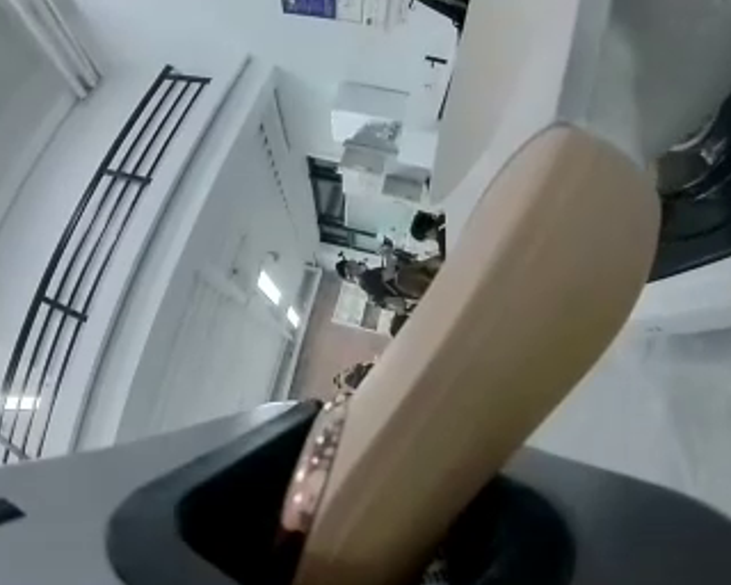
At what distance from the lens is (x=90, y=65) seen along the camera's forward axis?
9.055 feet

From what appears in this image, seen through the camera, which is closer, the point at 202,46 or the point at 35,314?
the point at 35,314

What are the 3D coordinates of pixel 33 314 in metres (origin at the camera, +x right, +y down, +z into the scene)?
(-2.803, 0.276, 2.225)

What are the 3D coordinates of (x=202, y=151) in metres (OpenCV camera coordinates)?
(-1.390, -1.174, 2.582)

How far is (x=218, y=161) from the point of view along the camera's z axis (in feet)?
8.438

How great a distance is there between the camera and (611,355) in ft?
1.011

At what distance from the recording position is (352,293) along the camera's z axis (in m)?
5.363

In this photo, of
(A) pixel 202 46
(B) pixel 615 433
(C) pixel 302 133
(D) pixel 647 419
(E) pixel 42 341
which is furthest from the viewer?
(C) pixel 302 133

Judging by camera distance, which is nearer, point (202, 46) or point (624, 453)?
point (624, 453)

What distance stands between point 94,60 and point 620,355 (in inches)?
200.60

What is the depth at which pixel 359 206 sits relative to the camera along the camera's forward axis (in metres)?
4.698

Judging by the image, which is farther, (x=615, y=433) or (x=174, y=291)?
(x=174, y=291)

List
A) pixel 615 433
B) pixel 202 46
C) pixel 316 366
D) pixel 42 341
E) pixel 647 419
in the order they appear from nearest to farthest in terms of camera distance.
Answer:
1. pixel 647 419
2. pixel 615 433
3. pixel 42 341
4. pixel 202 46
5. pixel 316 366

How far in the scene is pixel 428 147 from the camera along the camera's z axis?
2865 millimetres

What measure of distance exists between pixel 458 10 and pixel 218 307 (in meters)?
3.712

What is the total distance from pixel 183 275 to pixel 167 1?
8.103 feet

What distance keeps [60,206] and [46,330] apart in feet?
3.880

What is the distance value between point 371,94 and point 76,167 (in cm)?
300.8

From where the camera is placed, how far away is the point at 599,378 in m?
0.318

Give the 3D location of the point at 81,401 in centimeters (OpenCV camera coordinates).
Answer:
(-201.3, 84.3, 201.4)

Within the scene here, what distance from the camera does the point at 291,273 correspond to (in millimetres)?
5258

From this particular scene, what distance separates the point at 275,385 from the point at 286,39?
456.3cm

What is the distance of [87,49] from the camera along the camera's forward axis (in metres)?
2.656
